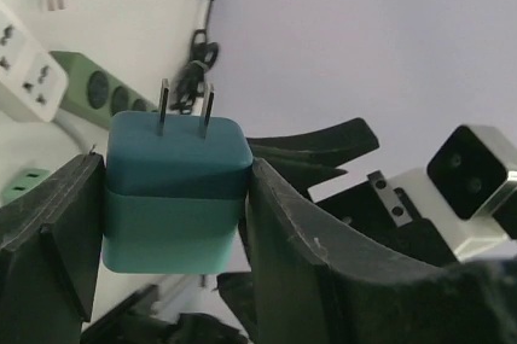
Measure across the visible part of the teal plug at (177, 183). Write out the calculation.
Real size ≈ 4.8 cm
Endpoints: (174, 273), (181, 116)
Size in the image = √((181 − 174)² + (273 − 116)²) = 157 px
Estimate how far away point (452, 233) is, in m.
0.250
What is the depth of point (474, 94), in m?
0.703
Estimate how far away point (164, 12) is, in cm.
64.2
